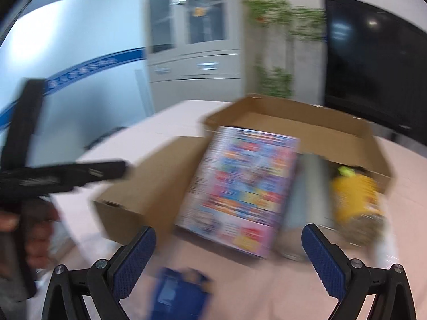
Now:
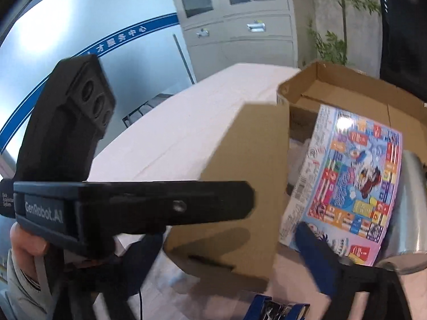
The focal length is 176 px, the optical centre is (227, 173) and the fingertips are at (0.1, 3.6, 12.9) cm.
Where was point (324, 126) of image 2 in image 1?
[220, 140]
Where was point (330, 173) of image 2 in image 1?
[221, 174]
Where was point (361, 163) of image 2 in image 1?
[248, 164]
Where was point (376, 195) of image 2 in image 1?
[263, 187]
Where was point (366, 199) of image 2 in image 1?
[253, 190]
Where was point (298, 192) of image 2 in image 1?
[193, 188]
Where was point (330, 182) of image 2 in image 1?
[220, 180]
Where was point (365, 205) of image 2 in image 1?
[252, 195]
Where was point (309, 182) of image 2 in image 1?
[203, 181]
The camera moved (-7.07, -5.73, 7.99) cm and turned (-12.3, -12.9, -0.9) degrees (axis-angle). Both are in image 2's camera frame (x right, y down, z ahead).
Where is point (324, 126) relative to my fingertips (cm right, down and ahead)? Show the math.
In image 1: (220, 140)
Lens distortion: too large to triangulate
Depth by eye ≈ 20.6 cm
Right of the camera ≈ 13.2 cm
Down from the camera ≈ -6.4 cm
Offset = (right, down, depth) − fingertips = (13.2, -6.4, 20.6) − (0.1, 3.6, 12.9) = (13.1, -10.0, 7.7) cm
If I closed now, would that point be between the fingertips? no
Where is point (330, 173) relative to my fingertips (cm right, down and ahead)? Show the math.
In image 1: (221, 174)
Lens distortion: too large to triangulate
Depth by eye ≈ 18.3 cm
Right of the camera ≈ 12.3 cm
Down from the camera ≈ 0.1 cm
Offset = (right, down, depth) − fingertips = (12.3, 0.1, 18.3) − (0.1, 3.6, 12.9) = (12.2, -3.5, 5.4) cm
If I closed now, would that point be between the fingertips? no
